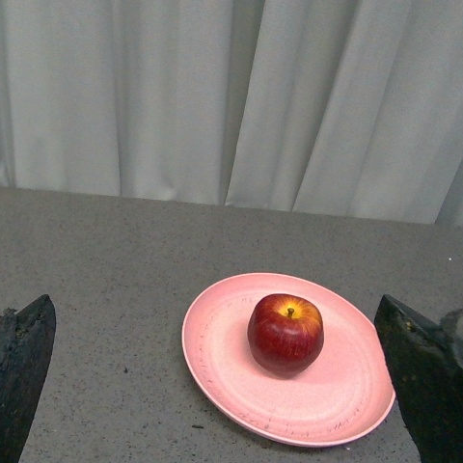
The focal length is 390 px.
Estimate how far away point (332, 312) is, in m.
0.48
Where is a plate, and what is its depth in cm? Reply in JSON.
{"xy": [340, 397], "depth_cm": 38.9}
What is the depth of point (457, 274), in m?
0.59
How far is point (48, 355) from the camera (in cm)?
9.4
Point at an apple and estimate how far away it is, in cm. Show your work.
Position in the image: (285, 328)
Endpoints: (285, 294), (285, 375)
Span in pixels = 375 - 294 = 81 px
Actual span ≈ 8.1 cm
Depth = focal length × actual span / span in pixels = 390 × 8.1 / 81 = 39.0 cm
